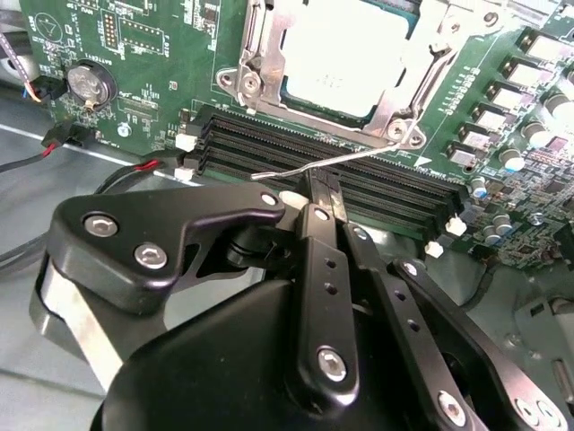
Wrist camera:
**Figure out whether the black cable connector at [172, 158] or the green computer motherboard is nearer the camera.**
the green computer motherboard

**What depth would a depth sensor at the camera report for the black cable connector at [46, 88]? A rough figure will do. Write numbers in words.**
seventeen centimetres

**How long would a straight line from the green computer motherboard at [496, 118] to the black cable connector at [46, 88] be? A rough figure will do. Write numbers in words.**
twenty-one centimetres

